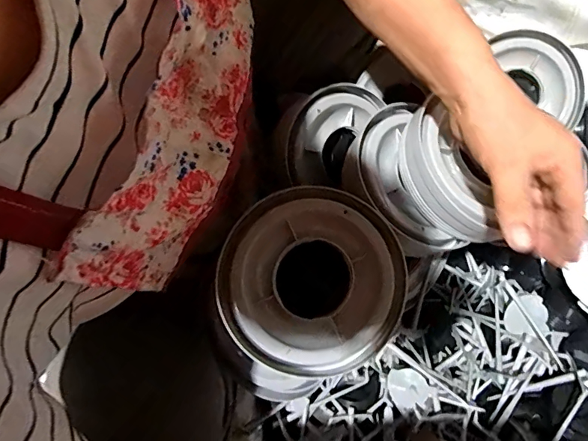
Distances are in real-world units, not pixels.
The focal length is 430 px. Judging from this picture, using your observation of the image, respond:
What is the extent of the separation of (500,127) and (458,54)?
6.0 cm

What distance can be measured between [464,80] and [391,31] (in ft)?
0.265

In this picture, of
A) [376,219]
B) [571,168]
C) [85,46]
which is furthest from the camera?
[376,219]

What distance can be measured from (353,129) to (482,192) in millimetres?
170

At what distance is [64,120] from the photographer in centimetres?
21.5

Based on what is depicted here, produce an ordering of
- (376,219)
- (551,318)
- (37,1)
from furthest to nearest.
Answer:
(551,318), (376,219), (37,1)

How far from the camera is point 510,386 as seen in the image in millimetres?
554

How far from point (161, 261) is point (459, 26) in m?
0.268

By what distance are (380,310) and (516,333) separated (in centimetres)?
30.9

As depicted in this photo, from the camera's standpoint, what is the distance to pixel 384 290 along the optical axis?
37.3 centimetres

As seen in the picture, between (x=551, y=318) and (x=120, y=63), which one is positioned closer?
(x=120, y=63)

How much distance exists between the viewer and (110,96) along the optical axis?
0.760 ft

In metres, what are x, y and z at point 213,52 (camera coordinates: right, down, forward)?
(-0.055, -0.115, 0.296)

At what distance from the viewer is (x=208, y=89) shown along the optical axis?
1.011ft

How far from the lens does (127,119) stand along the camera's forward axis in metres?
0.254

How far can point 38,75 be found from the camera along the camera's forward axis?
181 millimetres

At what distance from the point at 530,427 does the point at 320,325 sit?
0.359 metres

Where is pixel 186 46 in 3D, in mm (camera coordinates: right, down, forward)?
(-63, -103, 257)

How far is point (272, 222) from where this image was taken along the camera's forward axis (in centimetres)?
38.1

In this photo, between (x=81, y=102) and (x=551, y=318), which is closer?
(x=81, y=102)

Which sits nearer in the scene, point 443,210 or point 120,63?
point 120,63

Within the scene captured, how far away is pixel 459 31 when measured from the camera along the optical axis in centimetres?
28.2

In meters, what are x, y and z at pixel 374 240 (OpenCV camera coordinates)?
(0.073, 0.018, 0.379)
